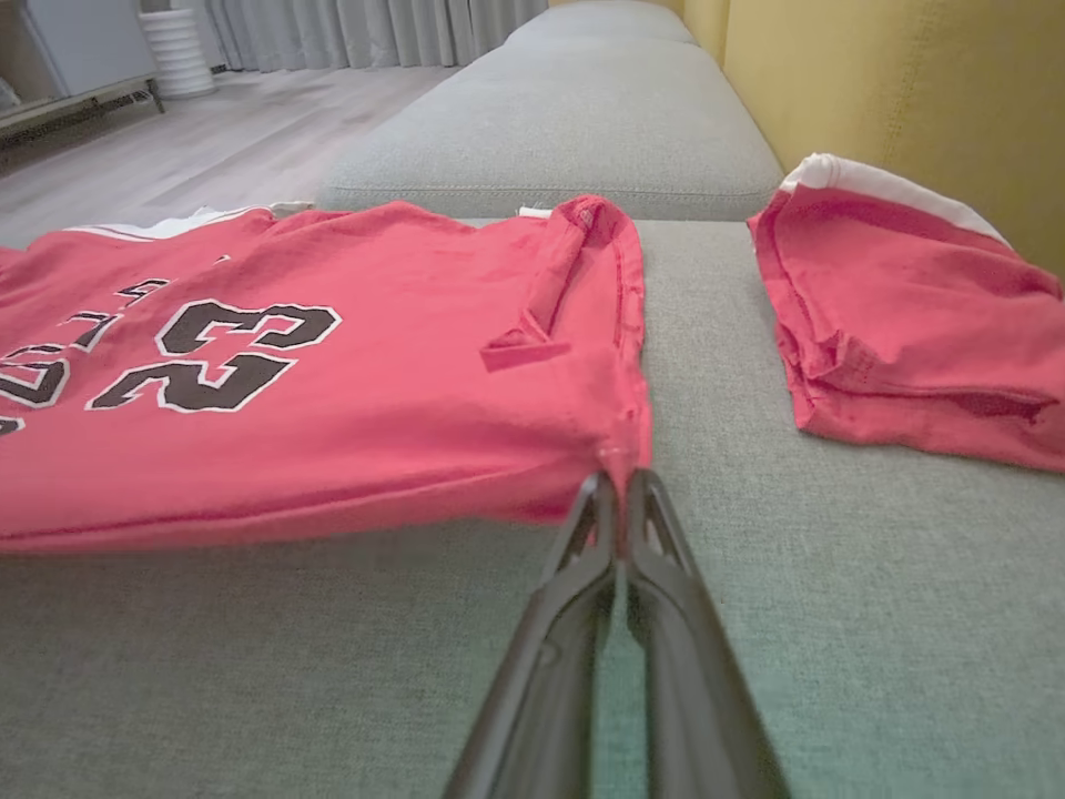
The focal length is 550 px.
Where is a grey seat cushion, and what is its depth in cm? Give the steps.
Position in the image: (563, 120)
Opposite edges: (380, 126), (756, 130)
Apparent size = √((756 - 380)² + (130 - 126)²) = 376 px
Actual size ≈ 48.0 cm
Depth = focal length × actual size / apparent size = 550 × 48.0 / 376 = 70.2 cm
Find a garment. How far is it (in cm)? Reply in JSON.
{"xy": [242, 375], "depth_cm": 20.5}
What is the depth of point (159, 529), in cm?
13.2
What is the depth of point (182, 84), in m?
2.428
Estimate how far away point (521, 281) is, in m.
0.271
